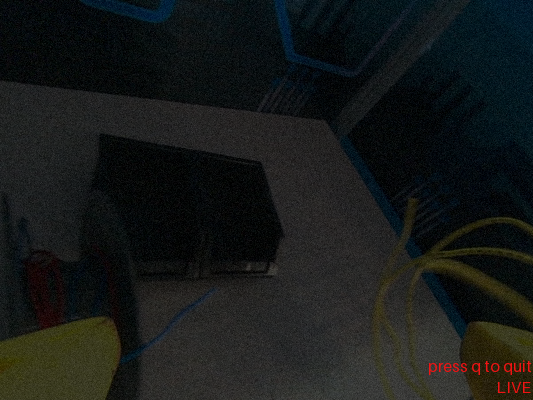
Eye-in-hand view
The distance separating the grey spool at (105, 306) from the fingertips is 22.2 cm.
